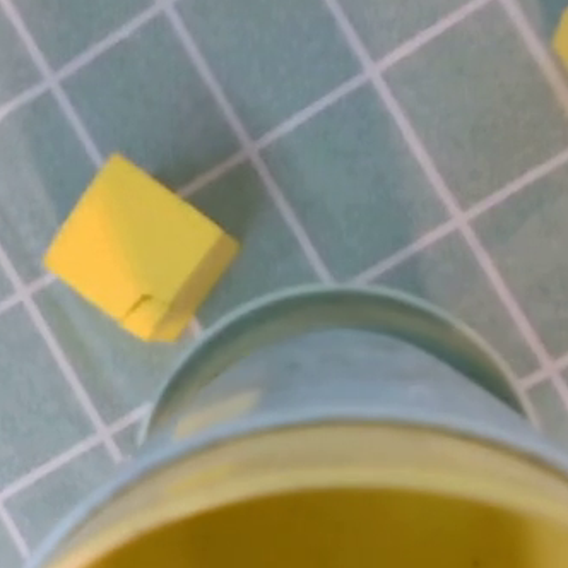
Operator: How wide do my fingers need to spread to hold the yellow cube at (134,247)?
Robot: About 4.4cm.
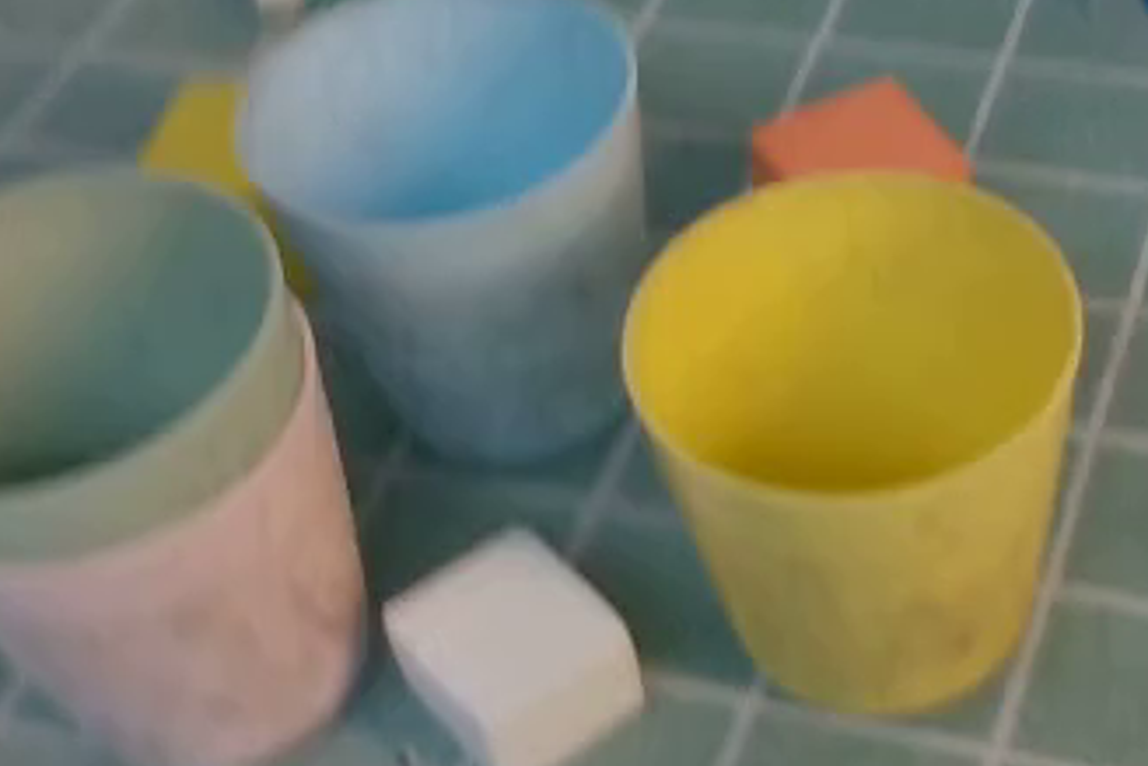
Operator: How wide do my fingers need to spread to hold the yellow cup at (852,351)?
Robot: About 7.6cm.
